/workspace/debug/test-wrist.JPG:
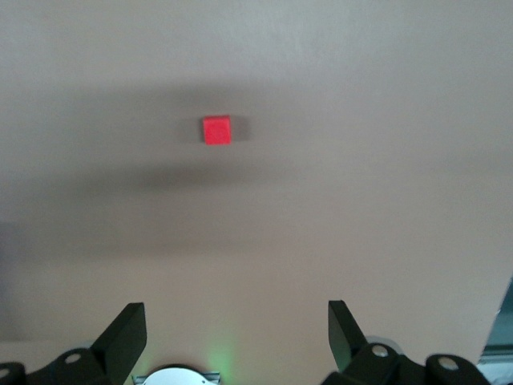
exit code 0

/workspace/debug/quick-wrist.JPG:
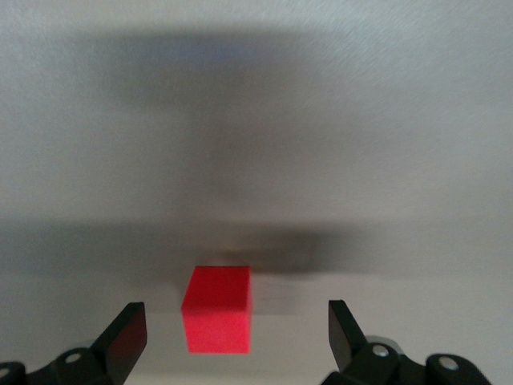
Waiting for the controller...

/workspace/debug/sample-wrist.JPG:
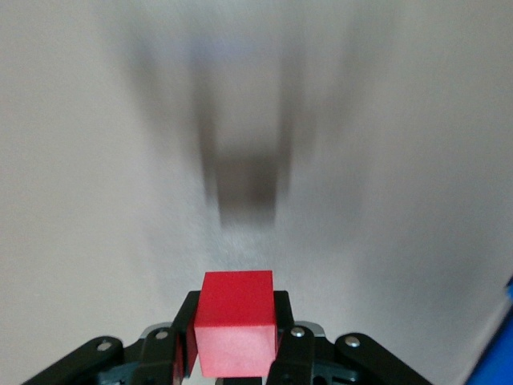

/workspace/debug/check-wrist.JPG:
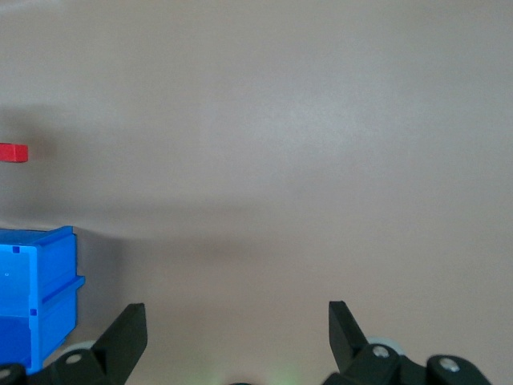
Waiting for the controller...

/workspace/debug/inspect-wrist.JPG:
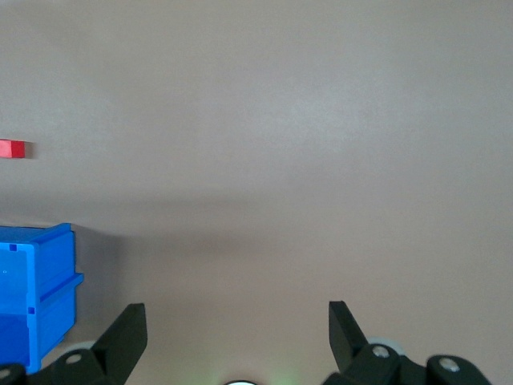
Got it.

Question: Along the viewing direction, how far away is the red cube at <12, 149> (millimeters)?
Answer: 643 mm.

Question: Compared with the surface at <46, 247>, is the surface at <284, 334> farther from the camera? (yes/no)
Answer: Yes.

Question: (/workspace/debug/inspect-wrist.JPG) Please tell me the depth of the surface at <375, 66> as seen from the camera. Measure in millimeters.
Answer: 623 mm.

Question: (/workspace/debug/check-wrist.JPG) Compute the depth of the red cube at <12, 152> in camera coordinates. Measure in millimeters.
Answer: 648 mm.

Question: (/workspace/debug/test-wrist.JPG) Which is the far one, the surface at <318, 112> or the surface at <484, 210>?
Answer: The surface at <484, 210>.

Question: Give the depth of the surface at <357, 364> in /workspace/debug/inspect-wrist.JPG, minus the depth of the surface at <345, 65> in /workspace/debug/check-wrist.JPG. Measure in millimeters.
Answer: -535 mm.

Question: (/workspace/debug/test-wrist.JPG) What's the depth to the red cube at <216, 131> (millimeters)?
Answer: 429 mm.

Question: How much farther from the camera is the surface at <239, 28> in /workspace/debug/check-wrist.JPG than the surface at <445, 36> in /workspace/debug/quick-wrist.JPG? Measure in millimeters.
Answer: 498 mm.

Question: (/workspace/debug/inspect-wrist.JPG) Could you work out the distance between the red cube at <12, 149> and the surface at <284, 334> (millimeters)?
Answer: 713 mm.

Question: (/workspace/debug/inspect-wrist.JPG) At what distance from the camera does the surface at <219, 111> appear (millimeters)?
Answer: 646 mm.

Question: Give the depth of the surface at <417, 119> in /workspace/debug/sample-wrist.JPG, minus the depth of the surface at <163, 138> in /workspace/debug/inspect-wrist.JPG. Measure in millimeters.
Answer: -477 mm.

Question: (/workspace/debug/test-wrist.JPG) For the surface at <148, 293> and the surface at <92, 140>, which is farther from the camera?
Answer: The surface at <148, 293>.

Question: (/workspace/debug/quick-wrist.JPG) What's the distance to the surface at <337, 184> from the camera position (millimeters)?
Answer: 166 mm.

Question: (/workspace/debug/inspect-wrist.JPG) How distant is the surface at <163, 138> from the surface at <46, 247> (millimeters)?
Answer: 308 mm.

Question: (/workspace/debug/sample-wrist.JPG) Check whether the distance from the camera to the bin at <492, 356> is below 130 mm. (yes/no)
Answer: No.

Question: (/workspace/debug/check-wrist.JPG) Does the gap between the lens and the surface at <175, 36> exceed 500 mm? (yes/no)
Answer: Yes.

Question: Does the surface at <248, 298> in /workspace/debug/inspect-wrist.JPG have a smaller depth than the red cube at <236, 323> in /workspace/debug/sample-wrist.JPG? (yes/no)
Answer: No.

